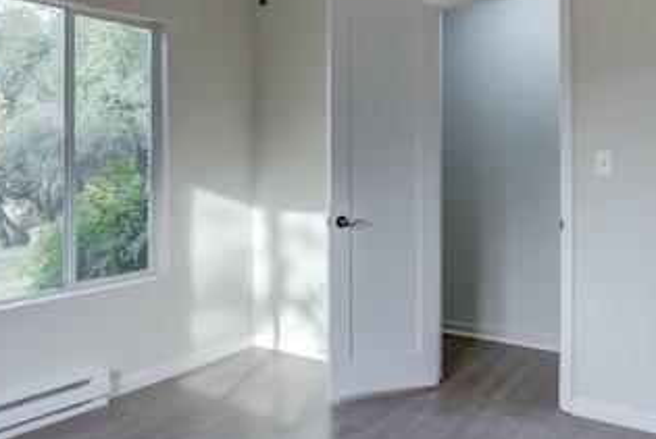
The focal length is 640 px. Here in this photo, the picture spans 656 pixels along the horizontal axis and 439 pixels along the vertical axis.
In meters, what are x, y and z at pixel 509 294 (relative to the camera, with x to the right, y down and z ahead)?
(1.25, 0.51, 4.88)

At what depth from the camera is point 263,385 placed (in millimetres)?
3838

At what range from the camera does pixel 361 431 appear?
3268 mm

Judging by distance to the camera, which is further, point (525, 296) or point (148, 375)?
point (525, 296)

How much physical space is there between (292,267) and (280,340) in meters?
0.52

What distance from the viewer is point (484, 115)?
487 centimetres

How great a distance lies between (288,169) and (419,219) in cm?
106

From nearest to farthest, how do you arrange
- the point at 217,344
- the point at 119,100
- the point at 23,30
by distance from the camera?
the point at 23,30 < the point at 119,100 < the point at 217,344

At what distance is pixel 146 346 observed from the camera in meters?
3.82

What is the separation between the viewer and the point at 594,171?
343cm

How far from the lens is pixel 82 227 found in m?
3.46

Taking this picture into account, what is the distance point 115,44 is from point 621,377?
125 inches

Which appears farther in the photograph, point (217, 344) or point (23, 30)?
point (217, 344)

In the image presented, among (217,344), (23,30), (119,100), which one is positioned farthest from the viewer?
(217,344)

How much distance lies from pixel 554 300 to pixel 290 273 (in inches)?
71.1

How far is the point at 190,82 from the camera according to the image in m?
3.98

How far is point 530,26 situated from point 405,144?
5.45ft

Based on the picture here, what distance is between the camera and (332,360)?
3.60 meters

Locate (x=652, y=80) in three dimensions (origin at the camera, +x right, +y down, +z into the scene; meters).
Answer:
(1.52, -0.68, 3.24)

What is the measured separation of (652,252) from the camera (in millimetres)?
3315

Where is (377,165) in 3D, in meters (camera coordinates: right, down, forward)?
(0.26, -0.31, 3.66)

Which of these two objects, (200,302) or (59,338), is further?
(200,302)

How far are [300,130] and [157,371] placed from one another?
5.92 feet
